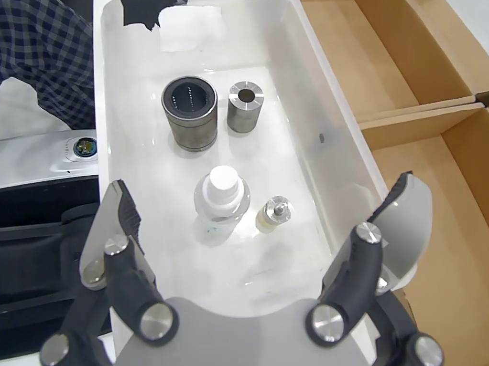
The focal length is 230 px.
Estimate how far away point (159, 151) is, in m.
0.263
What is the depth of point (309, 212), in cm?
25.6
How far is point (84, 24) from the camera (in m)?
0.405
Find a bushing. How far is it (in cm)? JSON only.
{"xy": [244, 106], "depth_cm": 23.6}
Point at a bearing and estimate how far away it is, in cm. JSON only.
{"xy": [190, 114], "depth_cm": 20.5}
